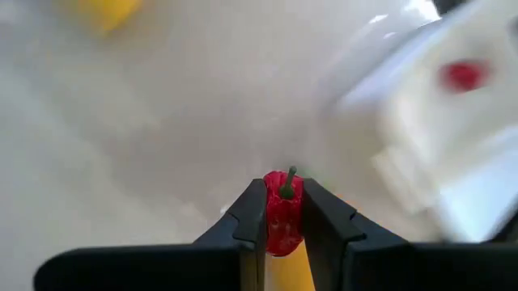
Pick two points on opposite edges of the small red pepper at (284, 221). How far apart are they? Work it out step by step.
Physical size ≈ 3.2 cm
Edge pixels: (282, 172), (286, 255)
Apparent size = √((286 - 282)² + (255 - 172)²) = 83 px
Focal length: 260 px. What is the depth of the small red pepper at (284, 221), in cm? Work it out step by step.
Depth = focal length · physical size / apparent size = 260 · 3.2 / 83 = 10.0 cm
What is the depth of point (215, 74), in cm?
21.0
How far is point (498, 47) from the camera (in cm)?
24.5
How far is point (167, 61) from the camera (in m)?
0.199
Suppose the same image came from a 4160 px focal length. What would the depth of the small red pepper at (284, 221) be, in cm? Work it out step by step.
Depth = focal length · physical size / apparent size = 4160 · 3.2 / 83 = 160.4 cm
